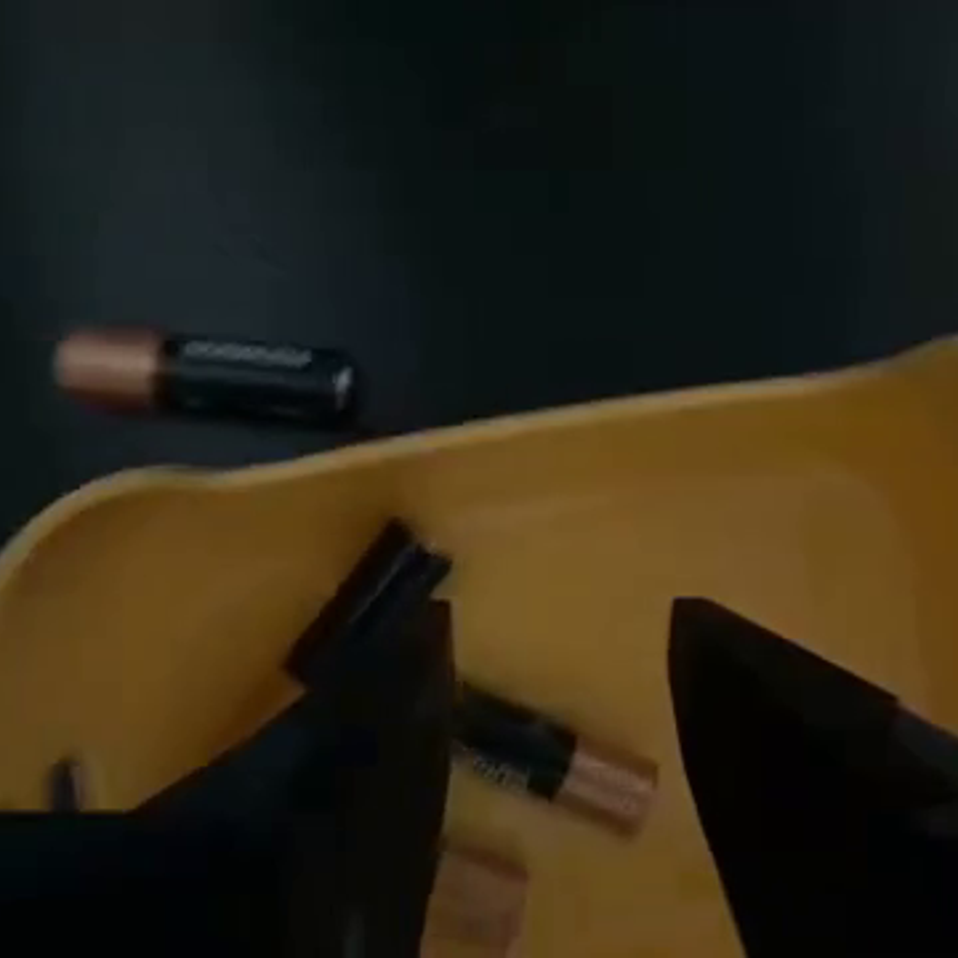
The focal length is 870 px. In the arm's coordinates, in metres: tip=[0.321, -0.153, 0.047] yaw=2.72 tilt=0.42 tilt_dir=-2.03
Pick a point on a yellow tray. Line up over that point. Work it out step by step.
Yellow tray: at (887, 506)
Spot straight below the gripper: (526, 602)
Offset right in the picture ~ 0.062 m
Offset up in the picture ~ 0.017 m
Picture right, in the arm's axes = (cos(yaw), sin(yaw)) = (cos(2.72), sin(2.72)) = (-0.912, 0.409)
Picture up, in the arm's axes = (-sin(yaw), cos(yaw)) = (-0.409, -0.912)
Move = offset right * picture right + offset up * picture up = 0.062 * (-0.912, 0.409) + 0.017 * (-0.409, -0.912) = (-0.063, 0.010) m
Goal = tip + move = (0.321, -0.153) + (-0.063, 0.010) = (0.258, -0.143) m
Length of the move = sqrt((-0.063)**2 + 0.010**2) = 0.064 m
Lined up already (within 0.02 m)? 0.064 >= 0.02, so no
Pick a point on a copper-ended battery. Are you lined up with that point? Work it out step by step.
Copper-ended battery: at (544, 765)
Spot straight below the gripper: (526, 602)
Offset right in the picture ~ 0.002 m
Offset up in the picture ~ -0.027 m
Picture right, in the arm's axes = (cos(yaw), sin(yaw)) = (cos(2.72), sin(2.72)) = (-0.912, 0.409)
Picture up, in the arm's axes = (-sin(yaw), cos(yaw)) = (-0.409, -0.912)
Move = offset right * picture right + offset up * picture up = 0.002 * (-0.912, 0.409) + (-0.027) * (-0.409, -0.912) = (0.009, 0.025) m
Goal = tip + move = (0.321, -0.153) + (0.009, 0.025) = (0.330, -0.128) m
Length of the move = sqrt(0.009**2 + 0.025**2) = 0.027 m
Lined up (within 0.02 m)? 0.027 >= 0.02, so no
